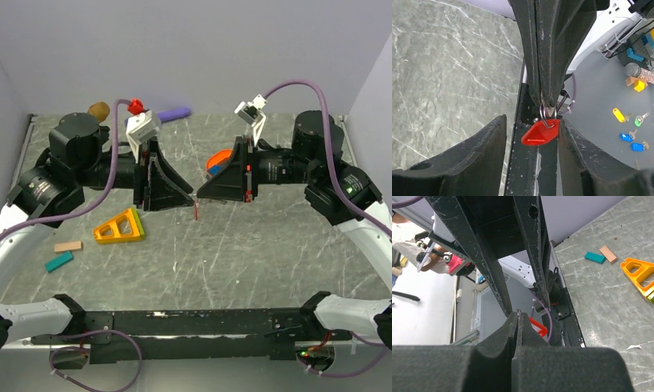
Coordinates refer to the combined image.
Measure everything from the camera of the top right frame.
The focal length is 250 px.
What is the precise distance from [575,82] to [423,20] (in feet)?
1.512

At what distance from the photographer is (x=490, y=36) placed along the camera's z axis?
72.5 centimetres

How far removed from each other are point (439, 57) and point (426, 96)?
11.3 cm

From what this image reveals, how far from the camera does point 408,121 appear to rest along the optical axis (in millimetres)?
534

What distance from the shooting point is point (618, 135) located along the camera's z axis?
2.335 feet

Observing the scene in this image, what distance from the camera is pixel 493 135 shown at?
11.1 centimetres

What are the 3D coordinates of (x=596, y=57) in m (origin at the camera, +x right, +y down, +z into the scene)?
(0.258, -0.141, 0.843)

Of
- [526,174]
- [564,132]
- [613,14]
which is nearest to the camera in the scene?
[564,132]

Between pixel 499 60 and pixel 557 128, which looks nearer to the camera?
pixel 557 128

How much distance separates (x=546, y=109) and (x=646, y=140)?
71.1cm

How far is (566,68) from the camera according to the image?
156 mm

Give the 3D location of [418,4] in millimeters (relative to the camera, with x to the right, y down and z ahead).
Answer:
(-285, -258, 690)

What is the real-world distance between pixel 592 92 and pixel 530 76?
650 millimetres

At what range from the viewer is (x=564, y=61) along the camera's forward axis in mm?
155

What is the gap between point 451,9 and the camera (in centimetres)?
72.1

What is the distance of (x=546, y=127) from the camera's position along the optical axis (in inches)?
6.14

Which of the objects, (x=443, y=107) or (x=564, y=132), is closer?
(x=564, y=132)
